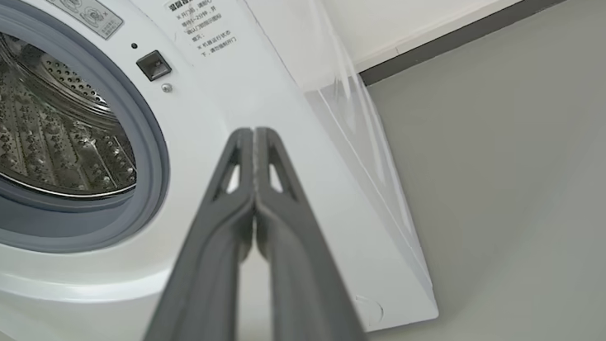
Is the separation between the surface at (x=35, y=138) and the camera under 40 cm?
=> No.
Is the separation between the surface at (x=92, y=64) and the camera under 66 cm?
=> Yes.
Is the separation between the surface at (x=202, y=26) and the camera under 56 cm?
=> Yes.
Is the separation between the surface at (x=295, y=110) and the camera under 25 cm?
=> No.
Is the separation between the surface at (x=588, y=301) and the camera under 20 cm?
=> No.
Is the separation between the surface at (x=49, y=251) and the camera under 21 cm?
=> No.
